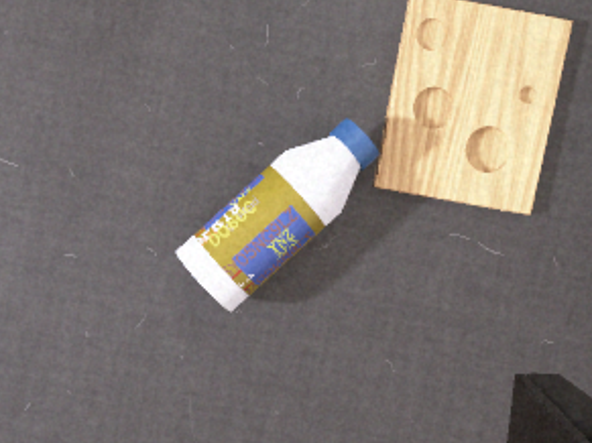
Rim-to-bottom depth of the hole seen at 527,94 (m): 0.005
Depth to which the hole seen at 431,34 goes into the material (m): 0.003
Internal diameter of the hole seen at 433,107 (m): 0.026
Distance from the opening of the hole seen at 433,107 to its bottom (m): 0.006
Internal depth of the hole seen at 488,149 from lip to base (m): 0.007
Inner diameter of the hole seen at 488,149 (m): 0.029
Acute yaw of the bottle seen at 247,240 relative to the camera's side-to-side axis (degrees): 42
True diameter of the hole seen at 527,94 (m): 0.011
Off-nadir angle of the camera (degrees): 5
